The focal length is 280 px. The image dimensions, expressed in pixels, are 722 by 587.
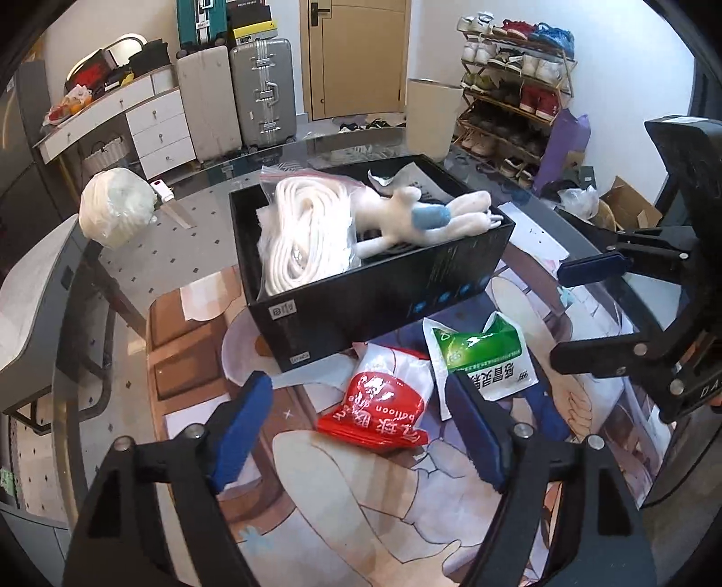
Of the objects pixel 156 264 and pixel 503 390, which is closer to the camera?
pixel 503 390

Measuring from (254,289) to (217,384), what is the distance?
0.274ft

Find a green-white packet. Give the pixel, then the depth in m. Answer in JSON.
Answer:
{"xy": [485, 356], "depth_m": 0.162}

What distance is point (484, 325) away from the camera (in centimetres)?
19.9

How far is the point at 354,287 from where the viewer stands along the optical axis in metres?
0.139

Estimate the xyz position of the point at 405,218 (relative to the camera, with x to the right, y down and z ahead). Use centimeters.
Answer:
(3.0, -5.2, 17.0)

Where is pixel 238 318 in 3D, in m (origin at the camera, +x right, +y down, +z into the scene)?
(-0.093, 0.014, 0.200)

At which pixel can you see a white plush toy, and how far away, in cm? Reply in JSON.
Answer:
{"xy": [419, 221], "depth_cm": 15.5}

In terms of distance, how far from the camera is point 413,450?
5.67 inches

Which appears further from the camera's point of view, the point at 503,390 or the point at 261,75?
the point at 261,75

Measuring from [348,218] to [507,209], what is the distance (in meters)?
0.253

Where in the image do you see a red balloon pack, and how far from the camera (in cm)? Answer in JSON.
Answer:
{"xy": [379, 406], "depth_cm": 14.0}

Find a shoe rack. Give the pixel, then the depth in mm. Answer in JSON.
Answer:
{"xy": [515, 90], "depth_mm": 1013}

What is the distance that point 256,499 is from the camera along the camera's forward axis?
121 millimetres

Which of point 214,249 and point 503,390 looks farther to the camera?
point 214,249

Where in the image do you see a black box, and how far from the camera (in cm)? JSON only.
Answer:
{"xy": [387, 289], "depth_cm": 15.3}

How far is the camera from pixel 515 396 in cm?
16.3

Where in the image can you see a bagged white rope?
[307,235]

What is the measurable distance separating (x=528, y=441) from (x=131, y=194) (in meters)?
0.438

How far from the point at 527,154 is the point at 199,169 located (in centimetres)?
187.4

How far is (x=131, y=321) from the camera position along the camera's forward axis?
38.9 cm

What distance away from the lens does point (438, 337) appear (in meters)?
0.170

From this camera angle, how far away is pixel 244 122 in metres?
1.247
